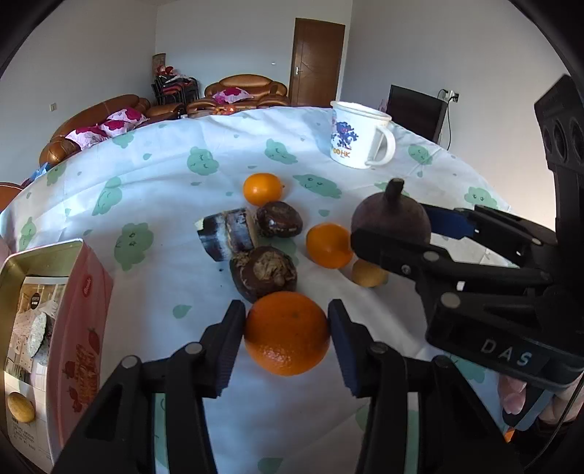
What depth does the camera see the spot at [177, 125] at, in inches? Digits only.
11.0
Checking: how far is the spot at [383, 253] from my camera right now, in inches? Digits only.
3.8
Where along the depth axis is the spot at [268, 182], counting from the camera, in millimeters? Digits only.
212
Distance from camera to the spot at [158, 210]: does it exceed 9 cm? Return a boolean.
True
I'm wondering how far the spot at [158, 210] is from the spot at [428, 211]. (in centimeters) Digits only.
24.9
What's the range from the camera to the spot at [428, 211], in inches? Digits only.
4.9
